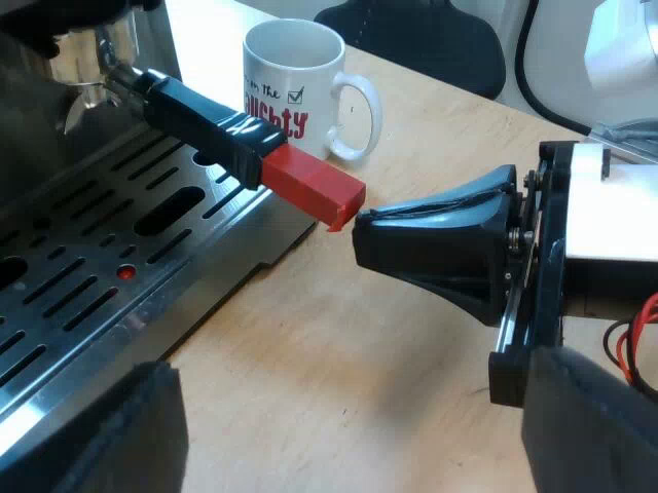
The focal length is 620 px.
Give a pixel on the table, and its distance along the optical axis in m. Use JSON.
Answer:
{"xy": [339, 338], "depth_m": 0.413}

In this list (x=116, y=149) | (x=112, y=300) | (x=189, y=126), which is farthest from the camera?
(x=116, y=149)

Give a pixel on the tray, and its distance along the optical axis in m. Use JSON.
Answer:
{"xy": [93, 299], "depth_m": 0.345}

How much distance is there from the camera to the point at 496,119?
618mm

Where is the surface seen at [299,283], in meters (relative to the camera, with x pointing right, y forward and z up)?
(-0.027, 0.443, -0.016)

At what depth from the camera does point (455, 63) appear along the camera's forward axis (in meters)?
1.055

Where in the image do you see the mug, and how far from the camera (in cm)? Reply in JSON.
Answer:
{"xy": [298, 82], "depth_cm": 47.2}

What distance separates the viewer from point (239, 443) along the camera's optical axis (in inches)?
13.97

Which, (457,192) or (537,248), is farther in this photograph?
(457,192)

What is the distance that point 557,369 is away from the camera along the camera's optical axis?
0.104 m

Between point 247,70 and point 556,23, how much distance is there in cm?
100.7

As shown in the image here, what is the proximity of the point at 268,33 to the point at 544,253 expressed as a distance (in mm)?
371

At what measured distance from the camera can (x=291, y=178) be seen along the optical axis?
0.900 ft

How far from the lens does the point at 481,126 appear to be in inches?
23.89

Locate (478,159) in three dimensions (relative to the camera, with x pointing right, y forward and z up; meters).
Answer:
(0.128, 0.568, 0.093)

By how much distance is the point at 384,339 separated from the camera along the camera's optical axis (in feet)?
1.364

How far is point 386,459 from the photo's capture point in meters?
0.357

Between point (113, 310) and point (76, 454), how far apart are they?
0.893 ft

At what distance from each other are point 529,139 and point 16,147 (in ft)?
1.443

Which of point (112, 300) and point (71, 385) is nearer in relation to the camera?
point (71, 385)

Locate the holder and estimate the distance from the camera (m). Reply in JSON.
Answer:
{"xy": [103, 73], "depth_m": 0.317}
